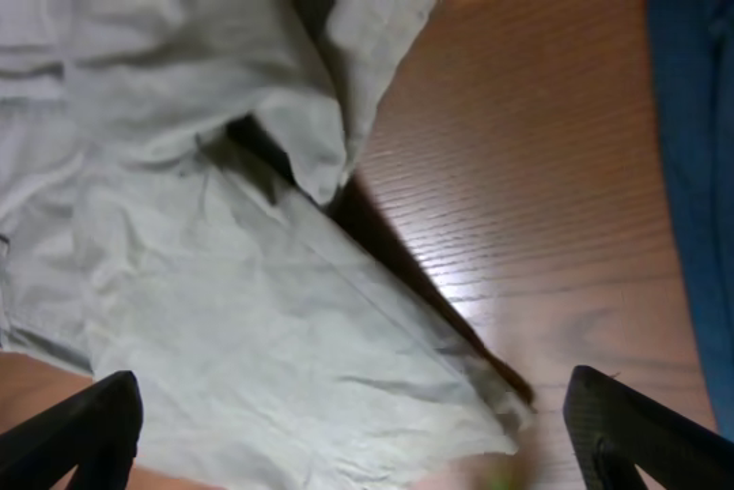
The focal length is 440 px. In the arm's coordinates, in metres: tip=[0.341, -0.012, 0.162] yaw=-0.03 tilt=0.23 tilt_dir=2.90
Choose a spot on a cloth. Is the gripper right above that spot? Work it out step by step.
Cloth: pixel (165, 266)
Spot straight below the gripper: (418, 193)
Error right in the image ≈ -0.164 m
Error up in the image ≈ -0.058 m
Image right, in the arm's axes = (cos(yaw), sin(yaw)) = (cos(-0.03), sin(-0.03)) = (1.000, -0.030)
Image up, in the arm's axes = (-sin(yaw), cos(yaw)) = (0.030, 1.000)
Move = error right × image right + error up × image up = -0.164 × (1.000, -0.030) + (-0.058) × (0.030, 1.000) = (-0.166, -0.053) m
Goal = tip + move = (0.341, -0.012) + (-0.166, -0.053) = (0.175, -0.065) m
Distance to move = √((-0.166)² + (-0.053)²) = 0.174 m
Lined up (within 0.02 m)? 0.174 ≥ 0.02, so no
